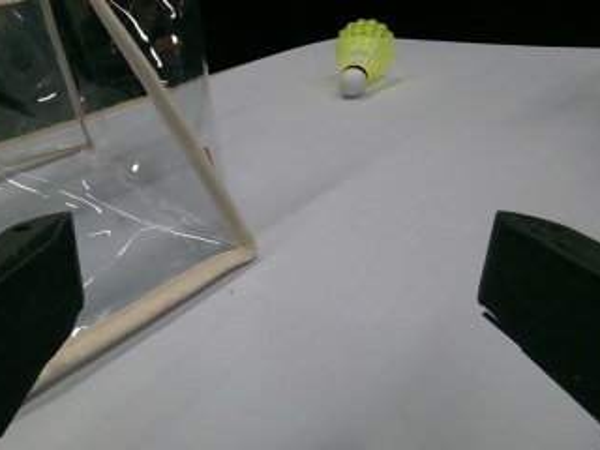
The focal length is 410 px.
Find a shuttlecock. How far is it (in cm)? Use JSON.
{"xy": [364, 42], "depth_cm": 41.5}
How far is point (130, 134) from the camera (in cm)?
39.4
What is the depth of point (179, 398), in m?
0.15
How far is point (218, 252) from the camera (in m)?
0.22
